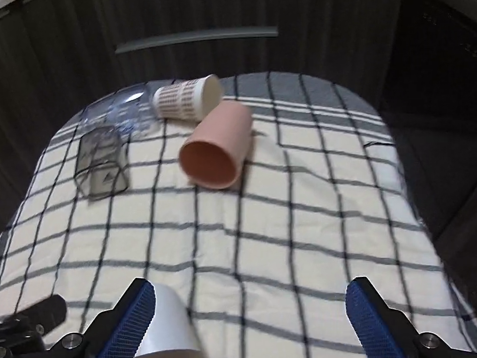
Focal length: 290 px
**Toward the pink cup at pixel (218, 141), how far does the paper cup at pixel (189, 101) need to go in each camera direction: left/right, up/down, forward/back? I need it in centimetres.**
Right: 5 cm; down: 8 cm; back: 9 cm.

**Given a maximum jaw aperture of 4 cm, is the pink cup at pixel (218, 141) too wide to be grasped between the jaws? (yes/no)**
Yes.

